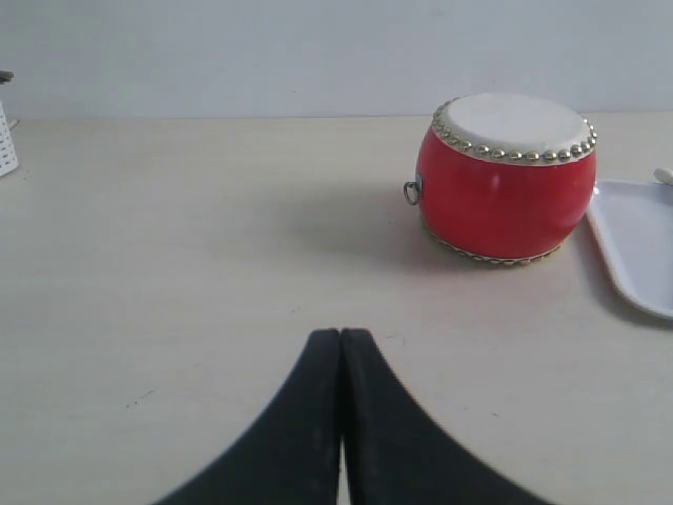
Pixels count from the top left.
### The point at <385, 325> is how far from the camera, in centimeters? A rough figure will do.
Approx. 36 cm

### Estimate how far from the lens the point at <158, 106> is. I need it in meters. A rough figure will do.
Approx. 0.64 m

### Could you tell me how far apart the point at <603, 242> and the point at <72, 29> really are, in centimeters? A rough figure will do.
Approx. 58 cm

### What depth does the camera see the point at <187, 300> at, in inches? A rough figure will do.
Approx. 15 in

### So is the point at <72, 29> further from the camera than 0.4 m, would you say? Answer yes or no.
Yes

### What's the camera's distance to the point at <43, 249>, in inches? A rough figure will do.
Approx. 17 in

